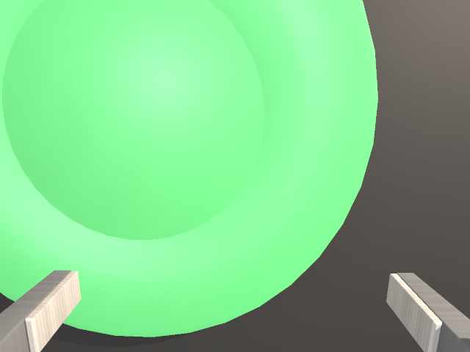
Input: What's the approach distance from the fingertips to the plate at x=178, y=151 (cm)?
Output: Around 8.4 centimeters
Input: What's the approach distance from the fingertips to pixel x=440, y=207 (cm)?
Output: Around 8.3 centimeters
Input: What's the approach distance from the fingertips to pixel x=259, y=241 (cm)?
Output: Around 7.4 centimeters
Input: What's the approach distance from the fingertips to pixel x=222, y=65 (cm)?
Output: Around 8.4 centimeters
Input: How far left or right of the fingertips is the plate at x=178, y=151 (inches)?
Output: 1.2 inches left
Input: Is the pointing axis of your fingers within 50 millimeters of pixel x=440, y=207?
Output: No
